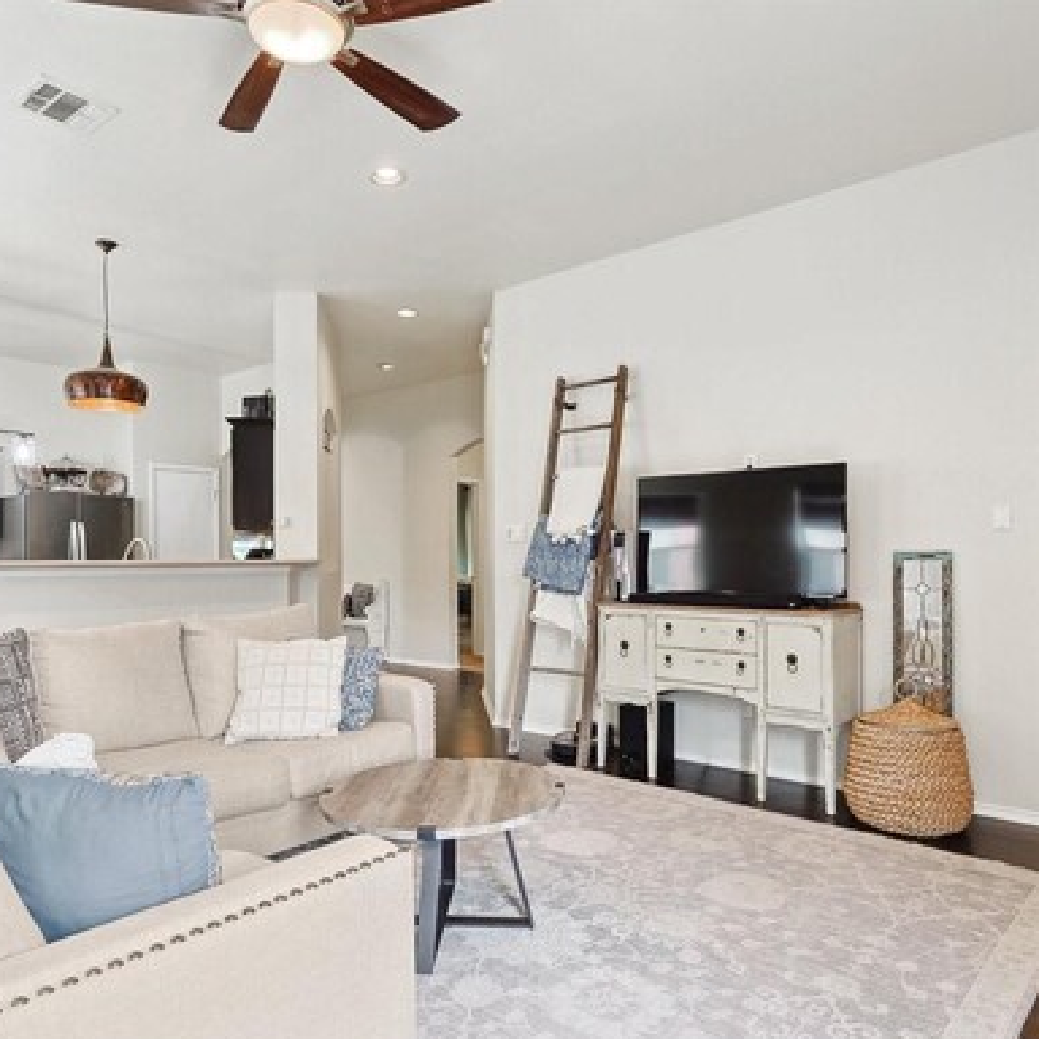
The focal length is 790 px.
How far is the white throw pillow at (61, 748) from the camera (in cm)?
162.5
